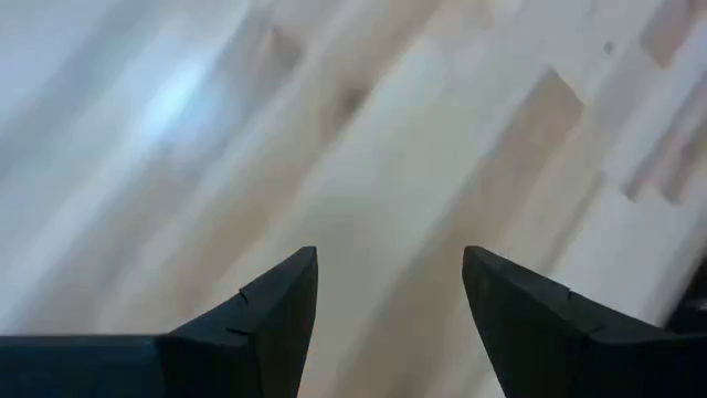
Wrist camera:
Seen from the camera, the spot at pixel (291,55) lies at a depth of 214 mm.
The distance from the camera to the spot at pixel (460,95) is 250 mm.
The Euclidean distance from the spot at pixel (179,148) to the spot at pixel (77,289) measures 92 mm.
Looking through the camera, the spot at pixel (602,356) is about 54 mm away.
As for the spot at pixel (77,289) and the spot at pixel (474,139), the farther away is the spot at pixel (474,139).
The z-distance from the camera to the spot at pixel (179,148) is 200 mm.
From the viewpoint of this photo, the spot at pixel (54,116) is 181 mm away.
